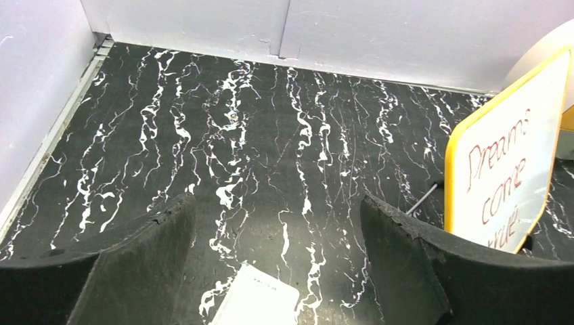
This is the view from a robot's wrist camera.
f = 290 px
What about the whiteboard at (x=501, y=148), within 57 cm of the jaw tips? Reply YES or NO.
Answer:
YES.
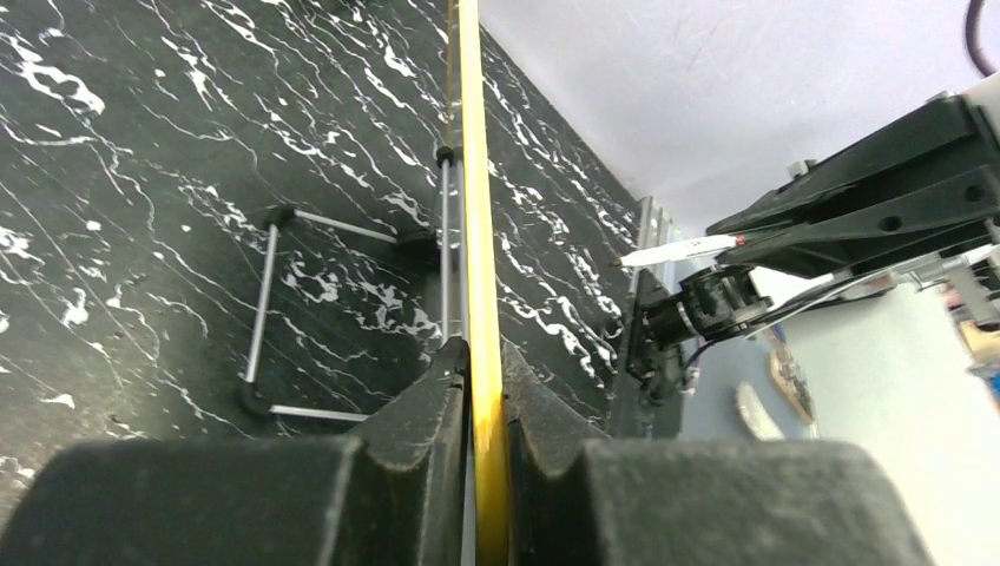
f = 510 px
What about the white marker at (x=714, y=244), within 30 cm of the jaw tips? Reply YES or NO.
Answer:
YES.
